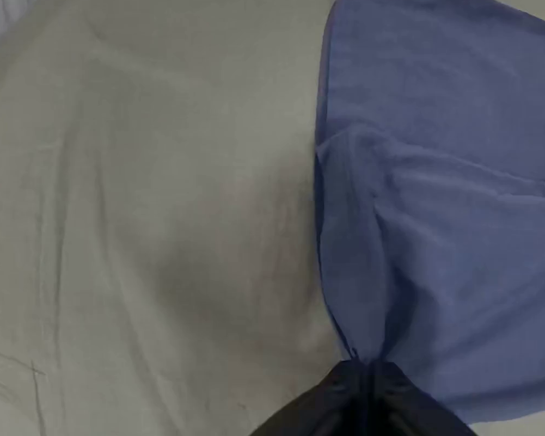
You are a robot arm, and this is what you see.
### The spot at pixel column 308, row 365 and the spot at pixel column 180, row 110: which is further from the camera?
My answer is the spot at pixel column 180, row 110.

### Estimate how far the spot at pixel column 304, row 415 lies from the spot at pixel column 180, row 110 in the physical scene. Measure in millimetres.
About 186 millimetres apart.

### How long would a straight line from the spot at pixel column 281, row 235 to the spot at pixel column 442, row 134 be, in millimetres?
My estimate is 114 millimetres.

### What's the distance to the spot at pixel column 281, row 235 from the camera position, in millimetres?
The depth is 152 millimetres.

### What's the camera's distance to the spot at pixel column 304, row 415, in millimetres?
Estimated at 74 millimetres.

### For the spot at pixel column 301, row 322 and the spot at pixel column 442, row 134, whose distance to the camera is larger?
The farther one is the spot at pixel column 442, row 134.

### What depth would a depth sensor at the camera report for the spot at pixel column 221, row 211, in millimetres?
Depth: 162 millimetres.

